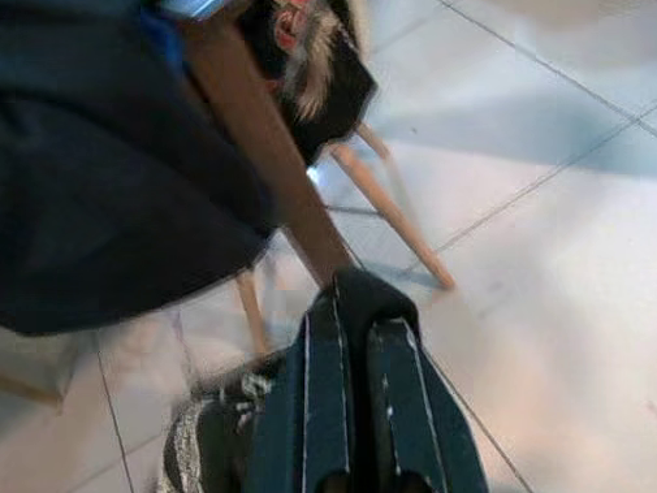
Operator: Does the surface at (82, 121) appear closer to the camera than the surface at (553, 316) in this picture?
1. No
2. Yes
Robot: 2. Yes
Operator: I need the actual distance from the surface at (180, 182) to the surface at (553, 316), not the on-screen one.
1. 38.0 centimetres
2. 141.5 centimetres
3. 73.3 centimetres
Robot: 3. 73.3 centimetres
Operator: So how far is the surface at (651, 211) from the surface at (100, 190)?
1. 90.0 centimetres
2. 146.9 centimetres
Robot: 1. 90.0 centimetres
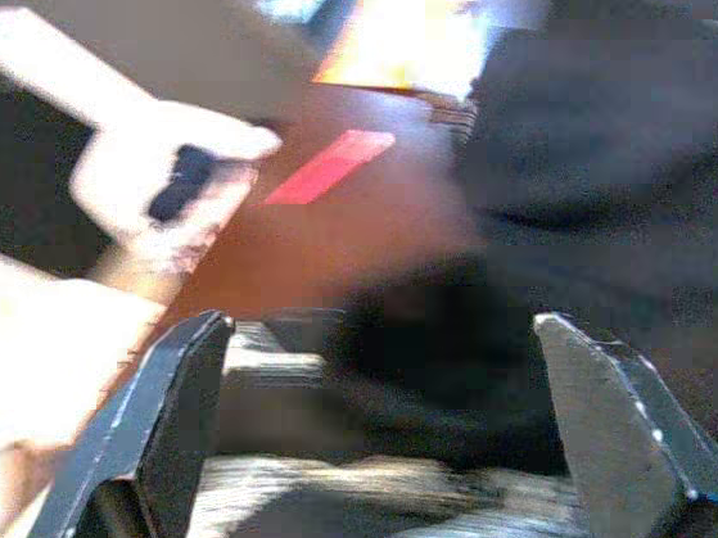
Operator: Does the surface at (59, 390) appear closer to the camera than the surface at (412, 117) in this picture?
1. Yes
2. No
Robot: 2. No
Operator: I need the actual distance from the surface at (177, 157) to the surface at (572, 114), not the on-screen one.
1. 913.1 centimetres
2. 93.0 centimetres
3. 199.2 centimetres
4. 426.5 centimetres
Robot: 2. 93.0 centimetres
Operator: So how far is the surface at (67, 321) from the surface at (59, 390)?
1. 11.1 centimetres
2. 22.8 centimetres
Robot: 1. 11.1 centimetres
